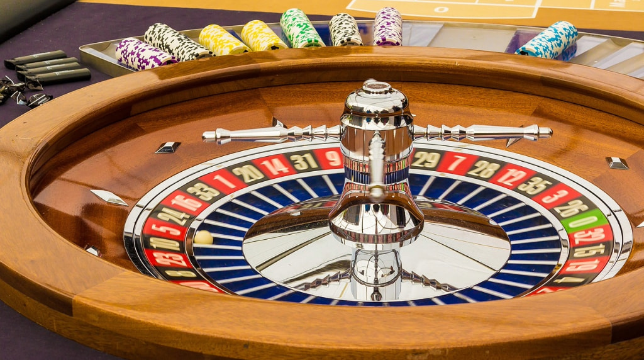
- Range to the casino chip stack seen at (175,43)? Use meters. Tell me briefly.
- Around 1.59 m.
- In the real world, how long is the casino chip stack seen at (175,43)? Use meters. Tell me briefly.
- around 0.10 m
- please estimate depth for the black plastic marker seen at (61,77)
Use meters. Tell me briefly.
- Maybe 1.52 m.
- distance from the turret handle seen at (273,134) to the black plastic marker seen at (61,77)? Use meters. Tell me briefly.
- Roughly 0.49 m.
